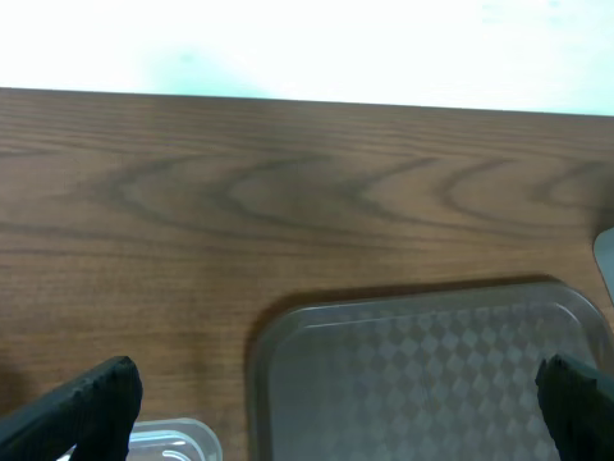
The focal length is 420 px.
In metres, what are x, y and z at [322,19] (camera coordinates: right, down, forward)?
(0.013, -0.168, 0.330)

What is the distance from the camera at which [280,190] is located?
363 mm

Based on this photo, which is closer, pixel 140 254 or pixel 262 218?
pixel 140 254

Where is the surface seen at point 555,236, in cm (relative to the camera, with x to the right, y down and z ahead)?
(24.0, 0.6, 38.0)

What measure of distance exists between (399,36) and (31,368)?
36.7 centimetres

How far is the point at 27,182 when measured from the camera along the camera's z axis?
0.337 m

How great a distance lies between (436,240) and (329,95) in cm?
17.5

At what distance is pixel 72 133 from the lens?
36.1 cm

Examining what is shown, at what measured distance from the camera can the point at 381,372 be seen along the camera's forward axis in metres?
0.305

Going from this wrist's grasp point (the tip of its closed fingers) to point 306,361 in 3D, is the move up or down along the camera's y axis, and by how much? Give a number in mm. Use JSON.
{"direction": "down", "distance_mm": 61}

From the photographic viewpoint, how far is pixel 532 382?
31.6 cm

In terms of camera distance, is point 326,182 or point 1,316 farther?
point 326,182

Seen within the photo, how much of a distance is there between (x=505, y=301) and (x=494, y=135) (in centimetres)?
18.4

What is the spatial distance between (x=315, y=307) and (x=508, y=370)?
6.40 inches

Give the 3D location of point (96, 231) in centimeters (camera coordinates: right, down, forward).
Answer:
(-15.8, 0.0, 32.7)

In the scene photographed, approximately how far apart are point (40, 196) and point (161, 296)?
0.125 m

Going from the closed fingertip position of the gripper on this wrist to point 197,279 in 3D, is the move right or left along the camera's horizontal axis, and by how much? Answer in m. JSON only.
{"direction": "left", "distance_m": 0.089}

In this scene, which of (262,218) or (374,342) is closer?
(374,342)

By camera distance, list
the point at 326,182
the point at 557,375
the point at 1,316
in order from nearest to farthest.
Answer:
1. the point at 557,375
2. the point at 1,316
3. the point at 326,182

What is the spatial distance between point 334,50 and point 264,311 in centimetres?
22.8

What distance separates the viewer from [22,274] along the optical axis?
0.307 meters

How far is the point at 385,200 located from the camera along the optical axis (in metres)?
0.372

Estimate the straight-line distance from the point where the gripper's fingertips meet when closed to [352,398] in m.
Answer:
0.220

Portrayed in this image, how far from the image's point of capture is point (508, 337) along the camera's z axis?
1.079ft

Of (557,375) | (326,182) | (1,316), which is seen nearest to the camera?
(557,375)

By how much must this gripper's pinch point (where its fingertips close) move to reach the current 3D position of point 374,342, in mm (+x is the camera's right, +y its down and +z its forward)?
(44, 51, 219)

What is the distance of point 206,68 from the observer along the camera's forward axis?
0.370m
